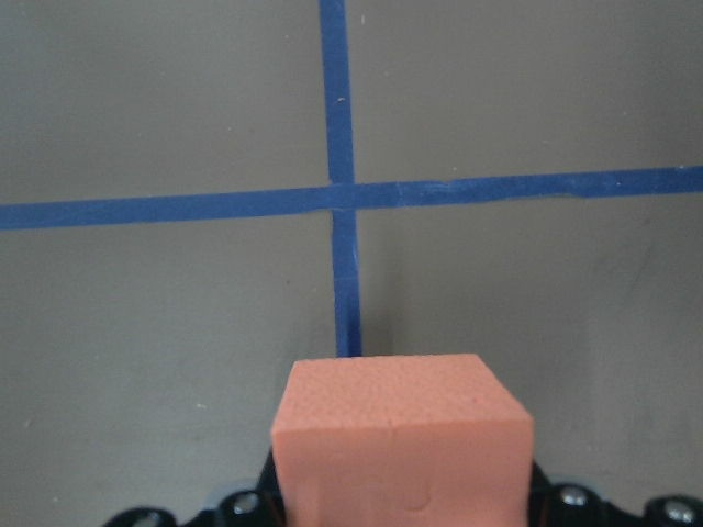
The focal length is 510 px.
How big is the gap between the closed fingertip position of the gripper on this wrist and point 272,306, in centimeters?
7.2

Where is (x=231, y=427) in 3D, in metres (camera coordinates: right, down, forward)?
(-0.048, 0.064, 0.202)

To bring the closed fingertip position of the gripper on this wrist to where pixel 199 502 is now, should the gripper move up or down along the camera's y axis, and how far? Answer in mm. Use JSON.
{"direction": "down", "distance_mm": 37}

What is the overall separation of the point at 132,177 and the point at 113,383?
0.270 feet

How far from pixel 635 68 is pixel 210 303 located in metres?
0.186

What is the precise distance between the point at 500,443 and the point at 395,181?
110mm

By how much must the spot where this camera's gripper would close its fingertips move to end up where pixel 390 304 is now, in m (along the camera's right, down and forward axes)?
(0.002, -0.043, 0.038)

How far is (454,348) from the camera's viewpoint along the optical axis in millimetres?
198

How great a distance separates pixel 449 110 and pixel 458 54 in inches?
0.84

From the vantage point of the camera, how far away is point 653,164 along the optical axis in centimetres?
19.3

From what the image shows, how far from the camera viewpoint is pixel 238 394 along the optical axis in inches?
7.93

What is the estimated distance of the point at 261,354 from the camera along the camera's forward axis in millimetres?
201

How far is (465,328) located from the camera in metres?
0.198

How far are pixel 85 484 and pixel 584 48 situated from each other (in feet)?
0.853

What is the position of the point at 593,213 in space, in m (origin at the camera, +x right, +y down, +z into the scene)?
(0.092, -0.020, 0.194)

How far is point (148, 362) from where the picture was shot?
20.2 centimetres

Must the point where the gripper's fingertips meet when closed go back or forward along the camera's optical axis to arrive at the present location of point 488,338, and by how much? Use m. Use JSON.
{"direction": "forward", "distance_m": 0.037}

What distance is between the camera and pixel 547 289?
19.6cm

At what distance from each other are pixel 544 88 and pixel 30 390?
0.769ft

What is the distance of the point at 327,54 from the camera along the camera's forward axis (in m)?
0.196

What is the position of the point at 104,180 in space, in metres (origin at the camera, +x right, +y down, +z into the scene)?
(-0.098, -0.033, 0.200)

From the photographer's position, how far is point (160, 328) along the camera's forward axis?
20.2 cm
